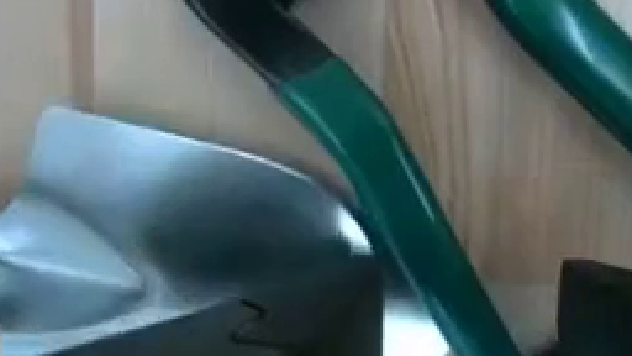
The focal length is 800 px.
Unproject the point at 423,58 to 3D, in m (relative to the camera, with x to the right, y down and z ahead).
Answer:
(0.016, -0.018, 0.120)

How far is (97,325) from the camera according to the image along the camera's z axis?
0.127 meters

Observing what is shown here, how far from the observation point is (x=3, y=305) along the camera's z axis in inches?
5.02

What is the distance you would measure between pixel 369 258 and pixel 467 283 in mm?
15

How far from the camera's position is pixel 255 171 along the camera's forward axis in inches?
4.74

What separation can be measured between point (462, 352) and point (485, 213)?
0.069 feet

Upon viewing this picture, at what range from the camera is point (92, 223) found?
0.125 metres

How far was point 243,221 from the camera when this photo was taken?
4.79 inches

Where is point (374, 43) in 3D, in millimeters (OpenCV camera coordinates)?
(9, -20, 120)

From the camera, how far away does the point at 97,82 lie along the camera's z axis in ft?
0.408

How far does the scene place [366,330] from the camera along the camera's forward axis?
0.088m

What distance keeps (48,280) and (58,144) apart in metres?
0.020

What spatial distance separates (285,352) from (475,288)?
6.0 centimetres

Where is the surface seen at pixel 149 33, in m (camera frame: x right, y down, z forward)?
(-0.025, -0.022, 0.123)

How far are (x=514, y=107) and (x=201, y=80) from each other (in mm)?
48

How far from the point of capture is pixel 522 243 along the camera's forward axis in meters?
0.123

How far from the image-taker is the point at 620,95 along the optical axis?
11.0 cm
